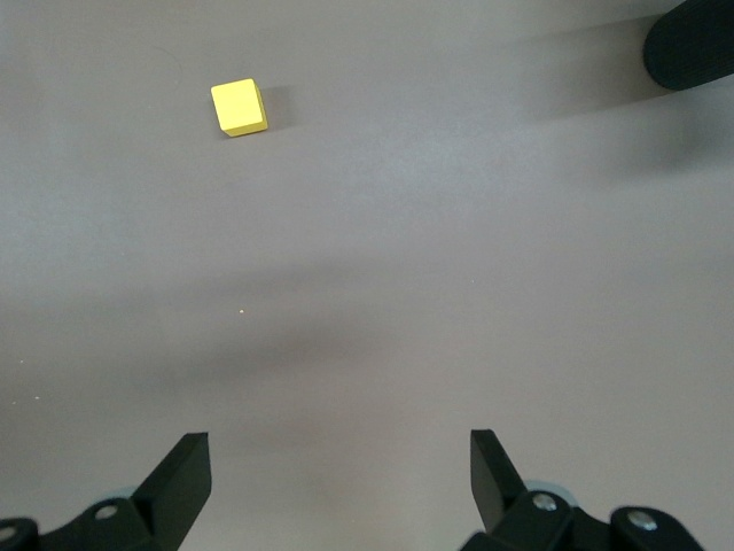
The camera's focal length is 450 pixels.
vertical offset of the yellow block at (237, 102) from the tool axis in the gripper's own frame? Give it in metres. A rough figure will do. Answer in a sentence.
For the arm to point straight at the yellow block at (237, 102), its up/down shift in the gripper's frame is 0.22 metres up.
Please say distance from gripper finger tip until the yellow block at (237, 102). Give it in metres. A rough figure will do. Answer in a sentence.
The gap between the jaw tips and the yellow block at (237, 102) is about 0.45 metres.
